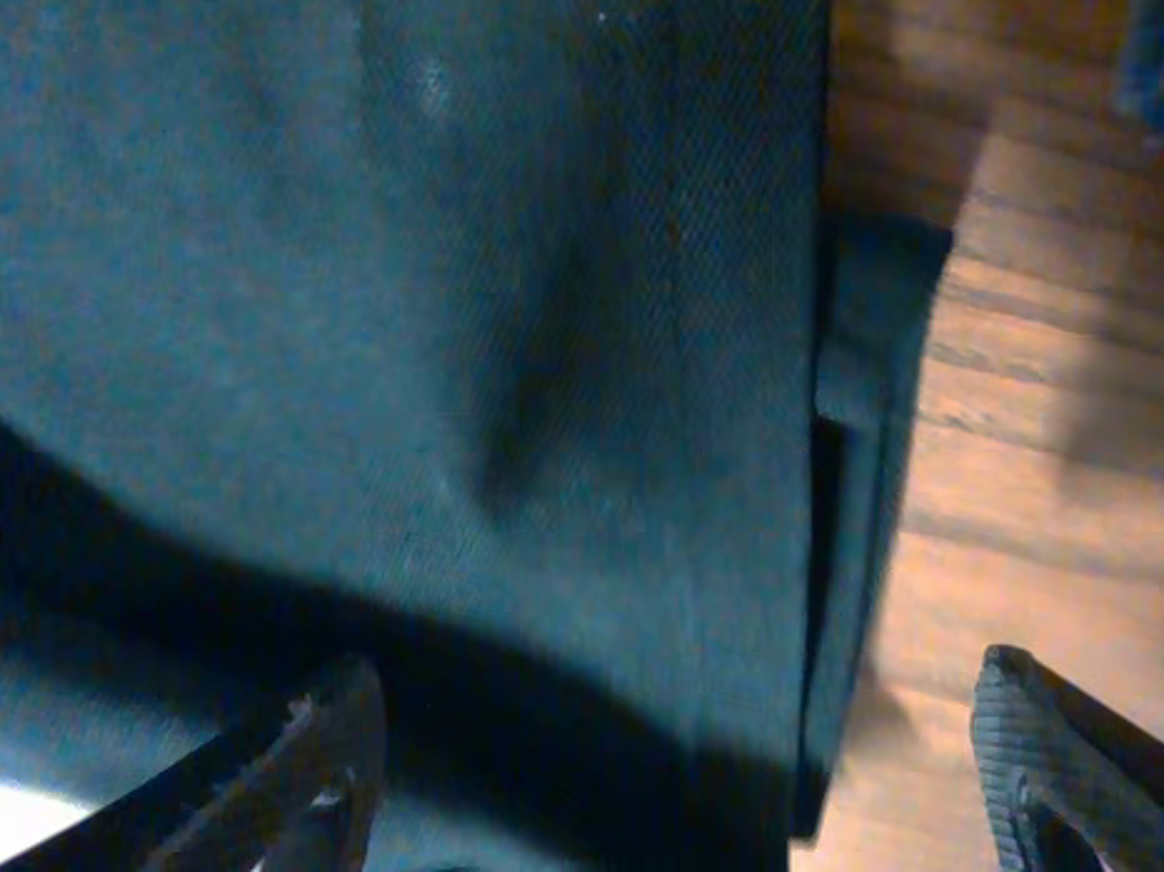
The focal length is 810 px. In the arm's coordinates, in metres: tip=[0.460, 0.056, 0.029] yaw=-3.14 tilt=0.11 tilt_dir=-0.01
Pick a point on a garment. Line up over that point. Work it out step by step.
Garment: pixel (388, 336)
Spot straight below the gripper: (691, 582)
Gap right in the picture ≈ -0.043 m
Gap up in the picture ≈ 0.035 m
Picture right, in the arm's axes = (cos(yaw), sin(yaw)) = (cos(-3.14), sin(-3.14)) = (-1.000, -0.002)
Picture up, in the arm's axes = (-sin(yaw), cos(yaw)) = (0.002, -1.000)
Move = gap right × picture right + gap up × picture up = -0.043 × (-1.000, -0.002) + 0.035 × (0.002, -1.000) = (0.043, -0.035) m
New position = tip + move = (0.460, 0.056) + (0.043, -0.035) = (0.503, 0.021) m
Distance to move = √(0.043² + (-0.035)²) = 0.055 m
Lined up already (within 0.02 m)? 0.055 ≥ 0.02, so no
